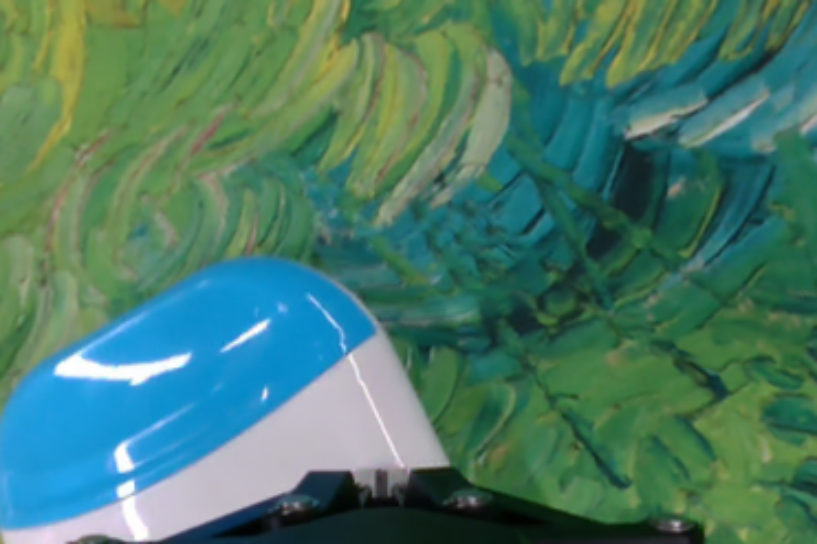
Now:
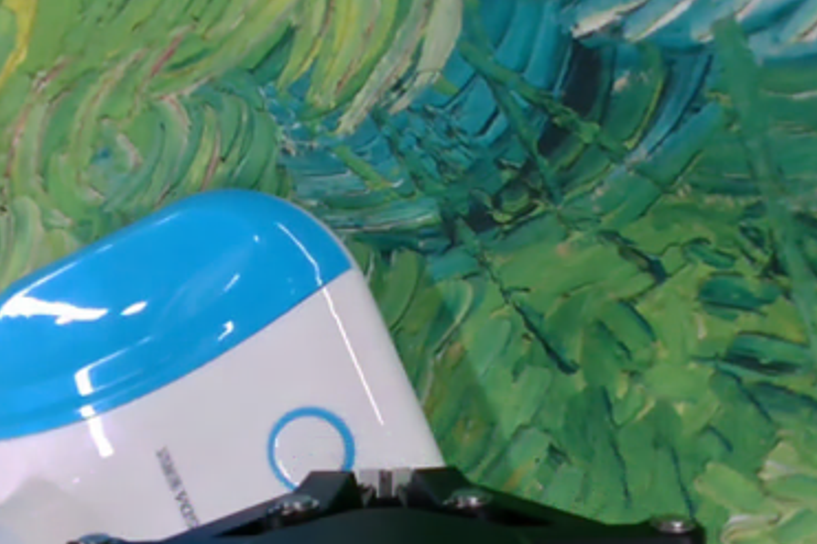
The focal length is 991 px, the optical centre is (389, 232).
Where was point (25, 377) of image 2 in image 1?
[49, 457]
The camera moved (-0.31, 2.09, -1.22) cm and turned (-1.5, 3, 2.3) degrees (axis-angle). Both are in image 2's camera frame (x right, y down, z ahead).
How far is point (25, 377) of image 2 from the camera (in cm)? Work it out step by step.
Match in image 1: (49, 457)
Lens distortion: small
Without the rotation = (49, 457) rotated by (1.5, -3, -2.3) degrees = (1, 449)
Disparity in y = 449 - 377 = 72 px
Pixels from centre = 449 - 232 = 217 px
Depth = (focal length * move down - pixels from centre * move ahead) / disparity = (991 * 2.09 - 217 * (-1.22)) / 72 = (2071.19 - (-264.74)) / 72 = 2335.93 / 72 = 32.4 cm
